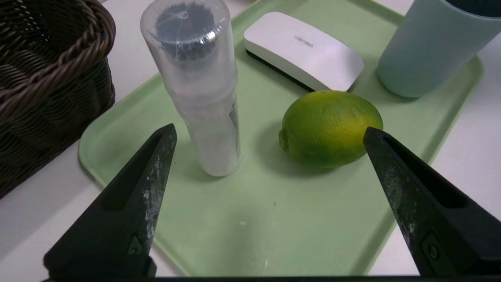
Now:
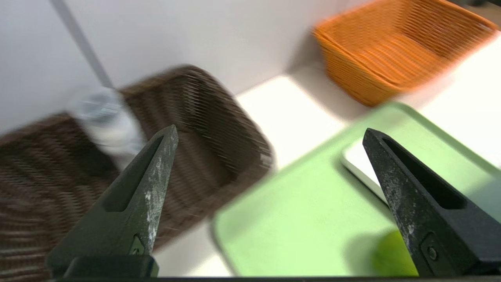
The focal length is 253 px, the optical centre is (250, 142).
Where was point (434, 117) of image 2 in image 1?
out of view
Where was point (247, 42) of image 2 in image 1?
out of view
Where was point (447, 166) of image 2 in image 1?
[368, 34]
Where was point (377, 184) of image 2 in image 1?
[284, 59]
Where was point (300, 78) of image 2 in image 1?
out of view
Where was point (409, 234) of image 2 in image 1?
on the gripper
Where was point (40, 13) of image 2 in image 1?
out of view
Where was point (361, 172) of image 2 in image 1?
[264, 52]
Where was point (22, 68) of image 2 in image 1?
out of view
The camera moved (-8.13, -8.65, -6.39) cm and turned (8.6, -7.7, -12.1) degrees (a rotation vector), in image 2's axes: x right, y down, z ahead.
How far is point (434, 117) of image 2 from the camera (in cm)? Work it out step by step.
In image 1: out of view, so can't triangulate
Estimated depth ≈ 42.8 cm
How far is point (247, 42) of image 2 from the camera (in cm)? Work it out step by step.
In image 1: out of view, so can't triangulate
Estimated depth ≈ 38.8 cm
